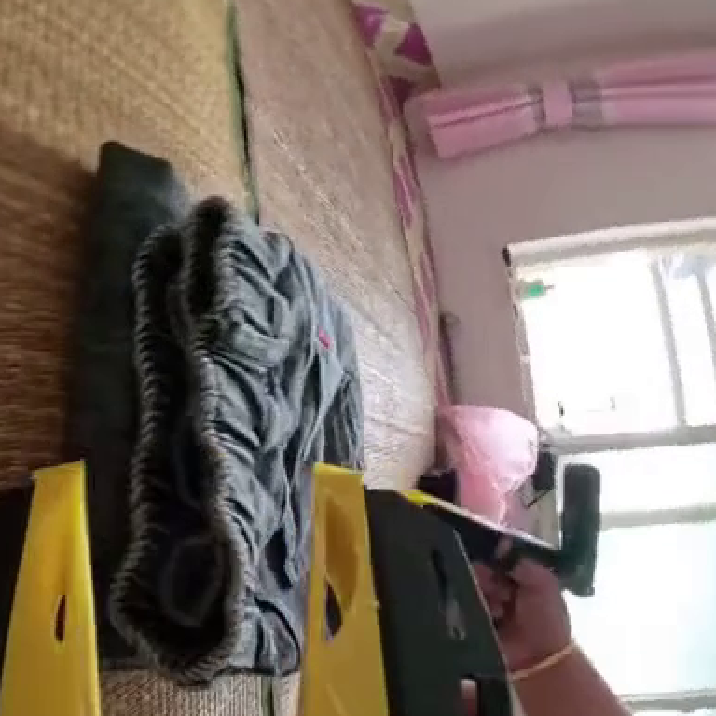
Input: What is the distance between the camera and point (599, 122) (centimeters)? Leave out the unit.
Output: 231
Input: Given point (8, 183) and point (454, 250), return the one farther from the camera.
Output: point (454, 250)
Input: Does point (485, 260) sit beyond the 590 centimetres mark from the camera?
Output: no
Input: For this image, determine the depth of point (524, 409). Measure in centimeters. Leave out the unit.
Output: 229
